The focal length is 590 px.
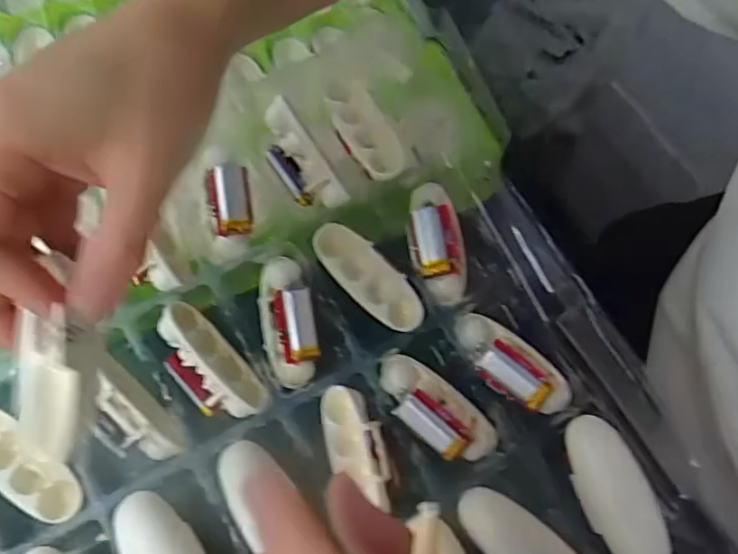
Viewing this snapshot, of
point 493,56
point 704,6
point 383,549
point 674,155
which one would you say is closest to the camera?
point 383,549

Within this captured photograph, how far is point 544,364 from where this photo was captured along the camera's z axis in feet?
0.95

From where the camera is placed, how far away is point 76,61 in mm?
167

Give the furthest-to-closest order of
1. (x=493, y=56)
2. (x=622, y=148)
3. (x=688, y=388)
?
(x=493, y=56)
(x=622, y=148)
(x=688, y=388)

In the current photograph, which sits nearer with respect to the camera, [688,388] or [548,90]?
[688,388]

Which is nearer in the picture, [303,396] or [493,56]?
[303,396]

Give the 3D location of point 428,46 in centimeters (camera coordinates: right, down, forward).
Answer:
(3.9, -14.9, 37.8)

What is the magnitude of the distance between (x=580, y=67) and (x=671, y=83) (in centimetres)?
31.3

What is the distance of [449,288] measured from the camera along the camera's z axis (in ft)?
0.97

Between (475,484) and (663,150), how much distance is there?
2.502 ft

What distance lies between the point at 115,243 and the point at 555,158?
0.96 metres

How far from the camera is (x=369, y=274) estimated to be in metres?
0.29

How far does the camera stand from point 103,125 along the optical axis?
169 mm

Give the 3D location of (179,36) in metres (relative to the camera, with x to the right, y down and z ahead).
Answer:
(-0.058, -0.073, 0.178)

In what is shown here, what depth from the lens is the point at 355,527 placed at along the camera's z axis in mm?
163

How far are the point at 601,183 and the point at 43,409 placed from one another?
991mm

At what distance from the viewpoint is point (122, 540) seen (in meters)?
0.24

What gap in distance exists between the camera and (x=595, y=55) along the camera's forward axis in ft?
3.33

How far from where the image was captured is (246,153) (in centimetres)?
36.6

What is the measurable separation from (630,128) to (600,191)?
11.3 centimetres

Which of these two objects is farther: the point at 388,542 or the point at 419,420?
the point at 419,420

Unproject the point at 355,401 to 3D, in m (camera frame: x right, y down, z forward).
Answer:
(-0.007, 0.058, 0.274)

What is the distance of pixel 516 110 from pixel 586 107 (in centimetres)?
12.3
